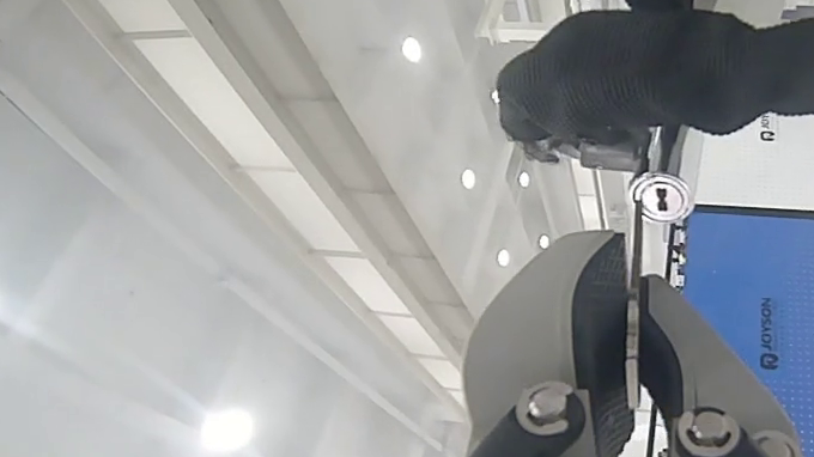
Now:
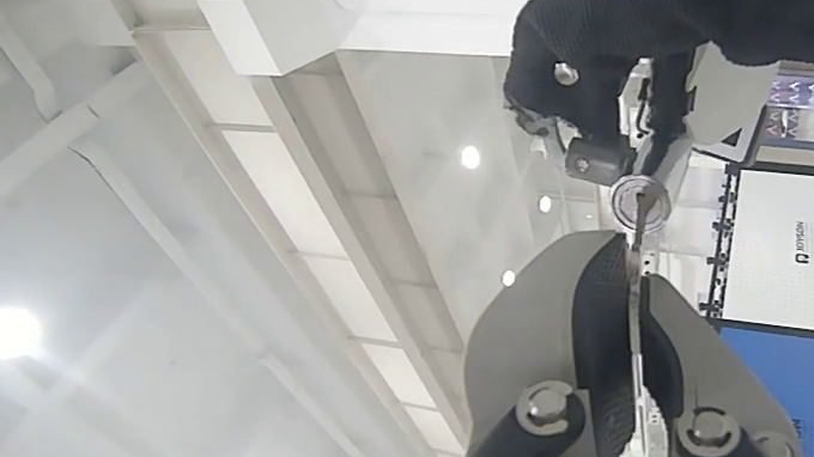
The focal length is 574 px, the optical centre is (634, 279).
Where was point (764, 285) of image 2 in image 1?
[729, 166]
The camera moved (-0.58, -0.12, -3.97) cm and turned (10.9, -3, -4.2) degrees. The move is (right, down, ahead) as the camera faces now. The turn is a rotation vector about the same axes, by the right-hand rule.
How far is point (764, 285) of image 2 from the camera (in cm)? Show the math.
Match in image 1: (729, 166)
Lens distortion: small
Without the rotation = (729, 166) rotated by (-10.9, 3, 4.2) degrees = (762, 284)
Disparity in x = 762 - 764 = -2 px, too small to triangulate
Depth: about 335.4 cm
